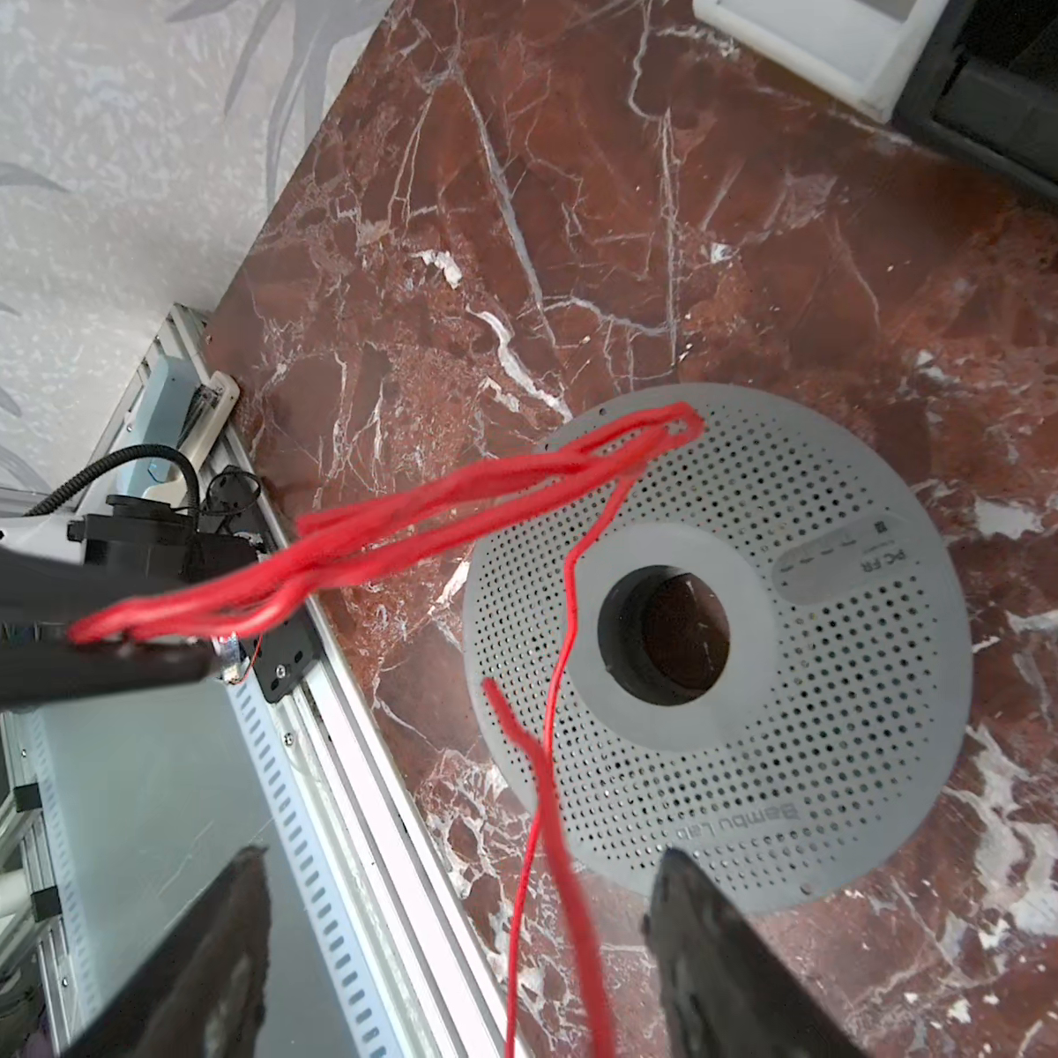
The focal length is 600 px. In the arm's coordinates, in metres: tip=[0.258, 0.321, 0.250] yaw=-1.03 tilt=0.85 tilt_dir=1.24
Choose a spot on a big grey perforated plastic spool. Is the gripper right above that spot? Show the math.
Big grey perforated plastic spool: pixel (788, 773)
Going straight down, the gripper lands at: (709, 724)
Offset right in the picture ~ 0.027 m
Offset up in the picture ~ -0.014 m
Picture right, in the arm's axes = (cos(yaw), sin(yaw)) = (cos(-1.03), sin(-1.03)) = (0.515, -0.857)
Picture up, in the arm's axes = (-sin(yaw), cos(yaw)) = (0.857, 0.515)
Move = offset right * picture right + offset up * picture up = 0.027 * (0.515, -0.857) + (-0.014) * (0.857, 0.515) = (0.002, -0.030) m
Goal = tip + move = (0.258, 0.321) + (0.002, -0.030) = (0.260, 0.291) m
Distance to move = sqrt(0.002**2 + (-0.030)**2) = 0.030 m
Lined up (within 0.02 m)? 0.030 >= 0.02, so no
